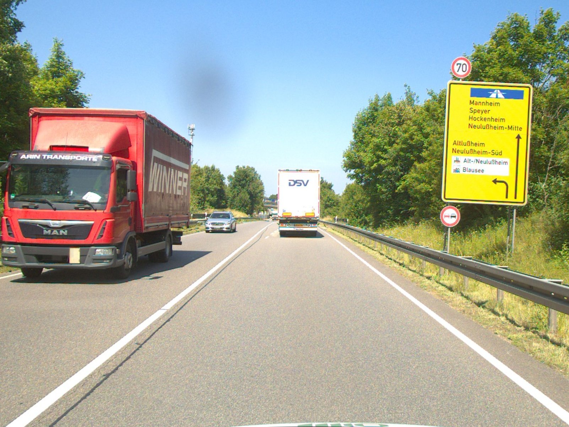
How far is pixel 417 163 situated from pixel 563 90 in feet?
65.6

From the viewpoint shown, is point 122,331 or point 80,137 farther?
point 80,137

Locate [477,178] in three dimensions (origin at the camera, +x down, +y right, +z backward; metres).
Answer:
(-0.98, 5.71, -16.78)

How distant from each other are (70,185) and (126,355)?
28.3 feet

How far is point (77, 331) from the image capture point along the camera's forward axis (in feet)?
24.2

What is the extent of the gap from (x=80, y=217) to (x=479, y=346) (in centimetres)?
896

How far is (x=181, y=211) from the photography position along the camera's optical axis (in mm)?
17726

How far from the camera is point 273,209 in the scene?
34243 millimetres

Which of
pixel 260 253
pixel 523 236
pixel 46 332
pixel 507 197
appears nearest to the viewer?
pixel 46 332

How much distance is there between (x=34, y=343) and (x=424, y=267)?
1091 centimetres

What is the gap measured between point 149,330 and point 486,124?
41.6ft

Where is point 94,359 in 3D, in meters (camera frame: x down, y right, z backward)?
(1.42, -1.93, -5.96)

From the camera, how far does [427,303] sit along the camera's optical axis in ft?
32.7

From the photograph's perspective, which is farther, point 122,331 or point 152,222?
point 152,222

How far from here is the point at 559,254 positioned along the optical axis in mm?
13618

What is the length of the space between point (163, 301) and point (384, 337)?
4219 millimetres

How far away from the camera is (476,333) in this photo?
7303 millimetres

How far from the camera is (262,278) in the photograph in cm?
1317

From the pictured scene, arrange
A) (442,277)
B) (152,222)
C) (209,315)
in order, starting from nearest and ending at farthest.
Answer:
(209,315)
(442,277)
(152,222)

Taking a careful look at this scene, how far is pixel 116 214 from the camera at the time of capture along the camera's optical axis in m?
12.5

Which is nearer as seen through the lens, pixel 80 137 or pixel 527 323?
pixel 527 323

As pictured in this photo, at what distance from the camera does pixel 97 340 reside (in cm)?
683

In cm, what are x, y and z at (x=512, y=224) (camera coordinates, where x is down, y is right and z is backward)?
(37, 830, -2051)
